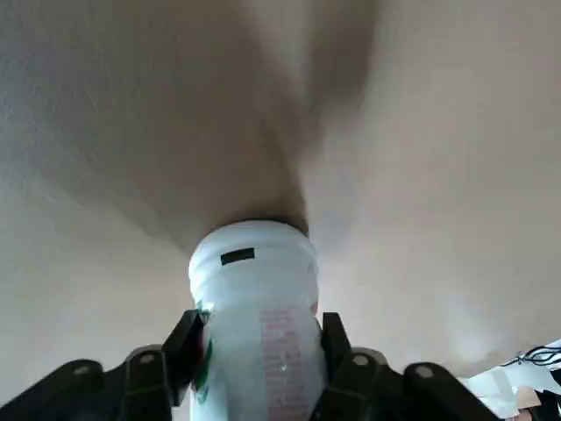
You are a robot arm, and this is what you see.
I wonder if the surface at column 332, row 116 is further away from the camera than the bottle at column 259, row 307. Answer yes or no. -> No.
Which would the camera see as farther away: the surface at column 3, row 205 or the surface at column 399, row 331? -> surface at column 399, row 331
How far is it from the surface at column 3, row 205 over to the bottle at column 259, row 307 in centimeters? -> 10
